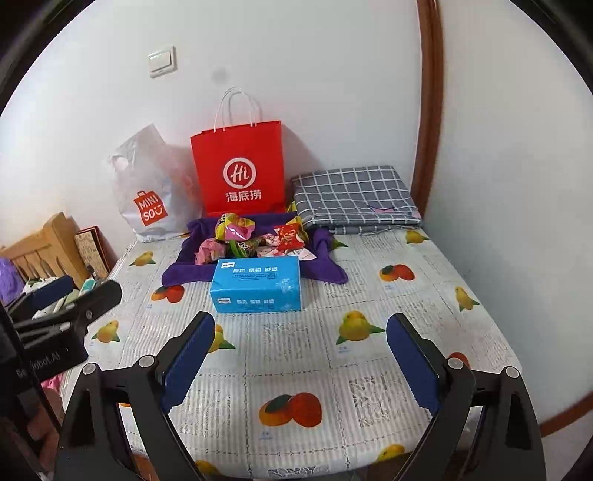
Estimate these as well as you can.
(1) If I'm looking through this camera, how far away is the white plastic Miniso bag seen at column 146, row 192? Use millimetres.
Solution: That's 485 mm.
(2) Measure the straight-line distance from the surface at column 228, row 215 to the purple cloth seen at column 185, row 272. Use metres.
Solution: It's about 0.155 m.
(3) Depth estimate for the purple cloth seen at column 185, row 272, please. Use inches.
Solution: Estimated at 17.2 in.
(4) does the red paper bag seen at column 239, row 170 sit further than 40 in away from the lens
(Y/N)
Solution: N
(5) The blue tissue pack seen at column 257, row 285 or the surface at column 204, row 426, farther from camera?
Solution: The blue tissue pack seen at column 257, row 285 is farther.
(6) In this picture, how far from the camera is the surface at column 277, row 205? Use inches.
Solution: Roughly 23.9 in.
